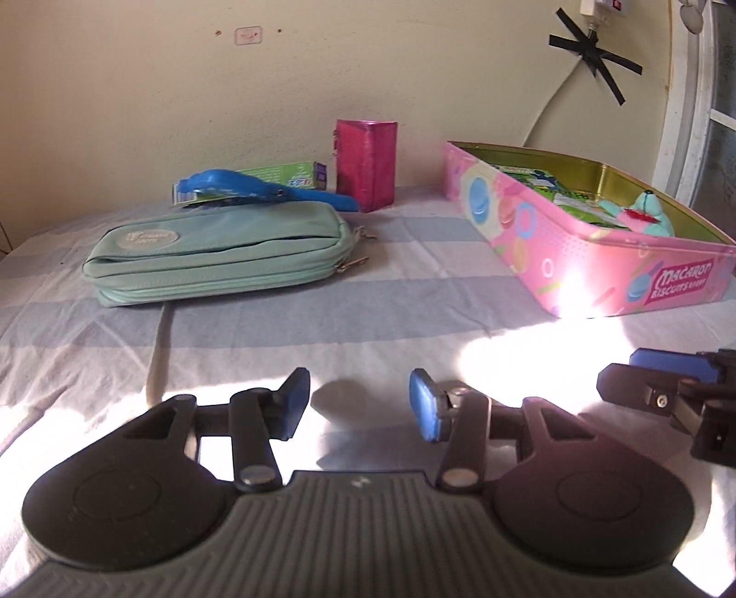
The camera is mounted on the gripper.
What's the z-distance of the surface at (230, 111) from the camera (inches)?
14.3 in from the camera.

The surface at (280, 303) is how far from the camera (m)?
That's 0.224 m.

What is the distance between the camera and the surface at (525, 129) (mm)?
Depth: 416 mm.

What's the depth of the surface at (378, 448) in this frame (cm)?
I'd say 14.0 cm.

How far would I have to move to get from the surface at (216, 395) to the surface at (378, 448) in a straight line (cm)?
roughly 8.6 cm

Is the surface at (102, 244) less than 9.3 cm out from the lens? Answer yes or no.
No

